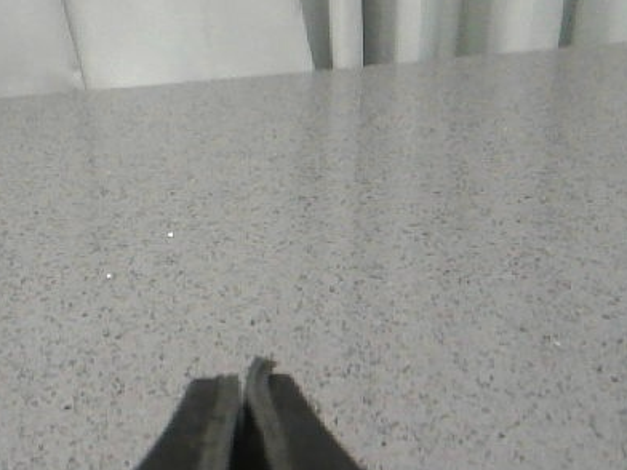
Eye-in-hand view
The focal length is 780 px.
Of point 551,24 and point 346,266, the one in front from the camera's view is point 346,266.
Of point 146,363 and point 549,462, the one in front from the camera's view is point 549,462.
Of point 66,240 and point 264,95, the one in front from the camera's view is point 66,240.
